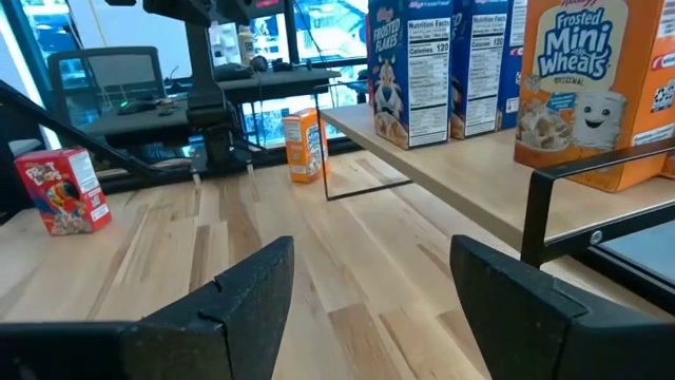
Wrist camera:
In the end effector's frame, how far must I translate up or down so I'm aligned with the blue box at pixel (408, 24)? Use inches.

The TCP, moving up or down in gripper coordinates to center on the blue box at pixel (408, 24), needs to go 3.2 inches up.

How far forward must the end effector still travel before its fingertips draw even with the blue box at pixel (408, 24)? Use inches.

The blue box at pixel (408, 24): 7.3 inches.

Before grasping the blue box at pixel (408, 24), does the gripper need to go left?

no

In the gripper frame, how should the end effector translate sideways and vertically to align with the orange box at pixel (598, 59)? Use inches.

It's 4.9 inches right and 2.3 inches up in the gripper's frame.

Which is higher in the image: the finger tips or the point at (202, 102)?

In the image, the point at (202, 102) appears higher than the finger tips.

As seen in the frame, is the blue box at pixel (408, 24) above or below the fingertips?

In the frame, the blue box at pixel (408, 24) is above the fingertips.

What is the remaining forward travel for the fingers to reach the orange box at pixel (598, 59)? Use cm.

Estimated 9.8 centimetres.

